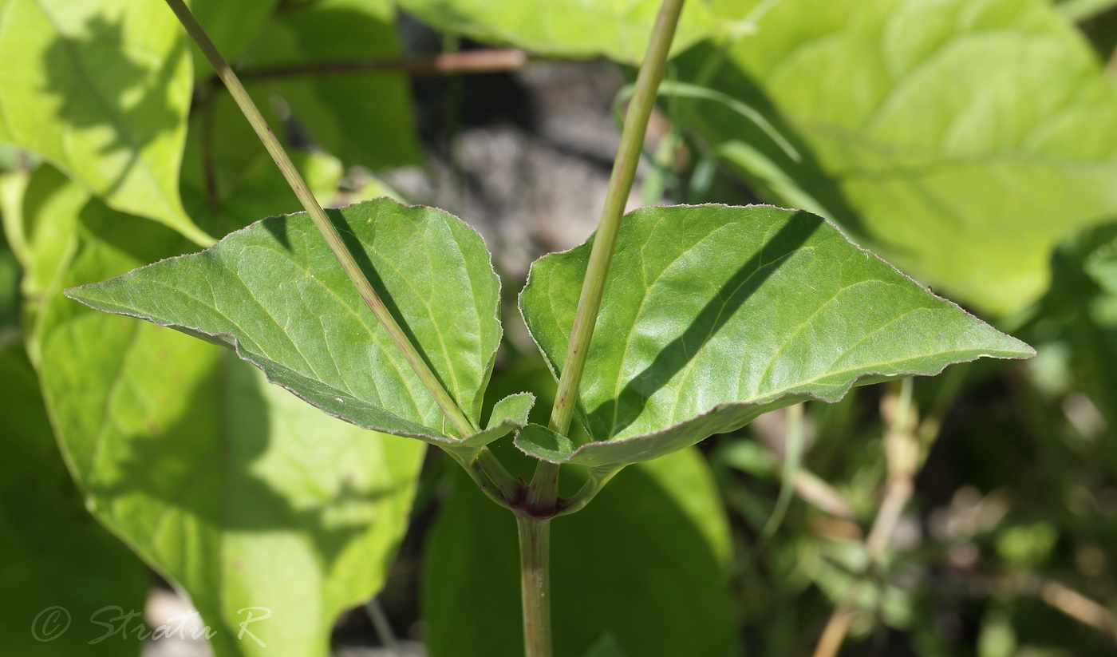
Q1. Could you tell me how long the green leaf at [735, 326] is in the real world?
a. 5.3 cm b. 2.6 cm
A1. a

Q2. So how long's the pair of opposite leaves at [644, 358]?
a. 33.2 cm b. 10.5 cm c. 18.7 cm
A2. b

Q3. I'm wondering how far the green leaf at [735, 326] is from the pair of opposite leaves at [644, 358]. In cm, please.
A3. 1.1 cm

